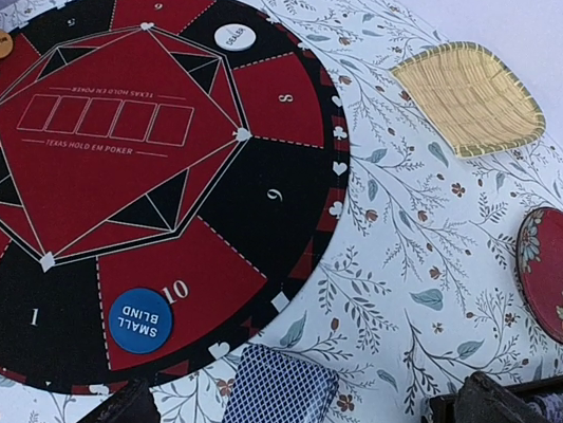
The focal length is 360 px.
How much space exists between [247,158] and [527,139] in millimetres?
324

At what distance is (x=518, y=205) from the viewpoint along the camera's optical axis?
13.63 inches

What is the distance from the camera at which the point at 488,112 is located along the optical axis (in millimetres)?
393

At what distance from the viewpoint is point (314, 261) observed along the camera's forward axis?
0.924 ft

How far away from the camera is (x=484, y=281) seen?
299mm

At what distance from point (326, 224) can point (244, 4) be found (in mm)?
311

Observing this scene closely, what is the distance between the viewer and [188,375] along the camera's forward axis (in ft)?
0.765

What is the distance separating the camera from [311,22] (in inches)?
16.39

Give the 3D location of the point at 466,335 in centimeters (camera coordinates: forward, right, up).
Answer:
(27.4, 16.2, -10.9)

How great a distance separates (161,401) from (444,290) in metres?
0.249

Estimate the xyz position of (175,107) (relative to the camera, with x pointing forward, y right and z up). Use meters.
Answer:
(0.325, -0.101, 0.099)

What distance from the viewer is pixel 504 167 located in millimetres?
367

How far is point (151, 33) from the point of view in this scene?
14.44 inches

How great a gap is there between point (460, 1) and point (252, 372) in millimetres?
522

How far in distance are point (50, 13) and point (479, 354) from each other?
0.636 m

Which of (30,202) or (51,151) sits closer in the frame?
(30,202)

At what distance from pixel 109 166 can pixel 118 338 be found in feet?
0.478

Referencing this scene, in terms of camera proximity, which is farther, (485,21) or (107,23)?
(485,21)

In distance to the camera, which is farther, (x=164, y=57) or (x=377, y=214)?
(x=164, y=57)

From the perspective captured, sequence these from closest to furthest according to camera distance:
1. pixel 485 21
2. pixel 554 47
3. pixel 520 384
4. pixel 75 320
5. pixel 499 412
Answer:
pixel 499 412 < pixel 75 320 < pixel 520 384 < pixel 554 47 < pixel 485 21

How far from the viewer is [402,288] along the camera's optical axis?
28.6cm

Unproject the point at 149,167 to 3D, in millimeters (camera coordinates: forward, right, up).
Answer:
(294, -114, 38)

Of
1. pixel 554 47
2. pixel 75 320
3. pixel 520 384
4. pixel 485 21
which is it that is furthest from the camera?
pixel 485 21
